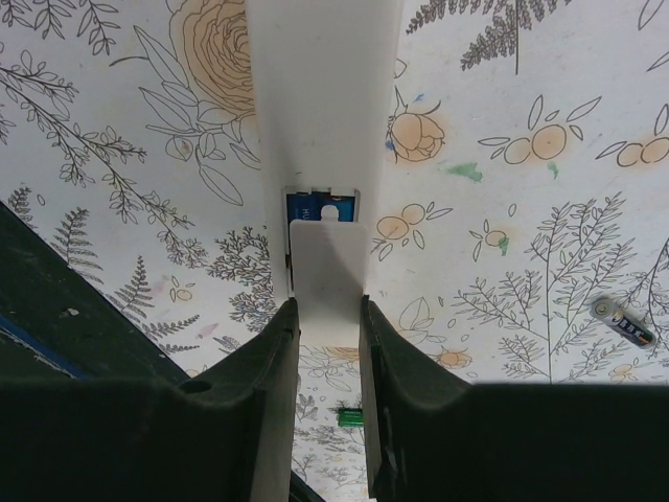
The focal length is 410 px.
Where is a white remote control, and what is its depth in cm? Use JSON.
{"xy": [325, 94], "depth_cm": 10.2}
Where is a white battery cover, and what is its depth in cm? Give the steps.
Position in the image: (326, 263)
Endpoints: (293, 284), (364, 284)
Span in the image = 364 - 293 = 71 px
Actual span ≈ 2.4 cm
Depth = focal length × actual span / span in the image = 410 × 2.4 / 71 = 13.9 cm
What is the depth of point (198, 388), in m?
0.072
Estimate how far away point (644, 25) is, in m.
0.110
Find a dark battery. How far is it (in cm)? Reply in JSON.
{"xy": [624, 321], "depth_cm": 18.6}
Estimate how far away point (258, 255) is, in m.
0.173
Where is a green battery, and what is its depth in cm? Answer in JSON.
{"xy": [350, 417], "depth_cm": 26.8}
